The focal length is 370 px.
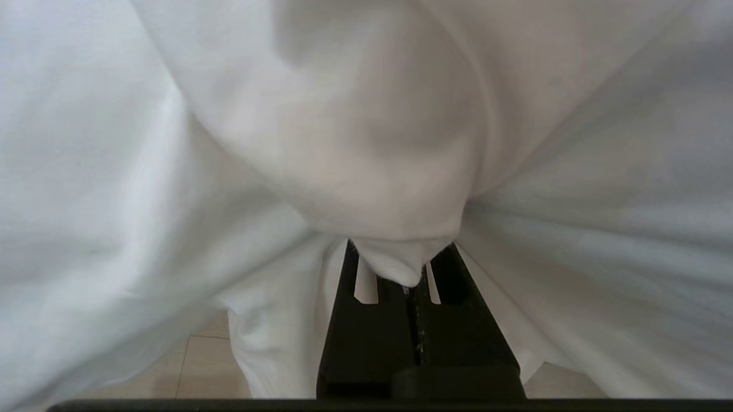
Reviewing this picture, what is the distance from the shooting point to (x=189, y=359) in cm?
65.6
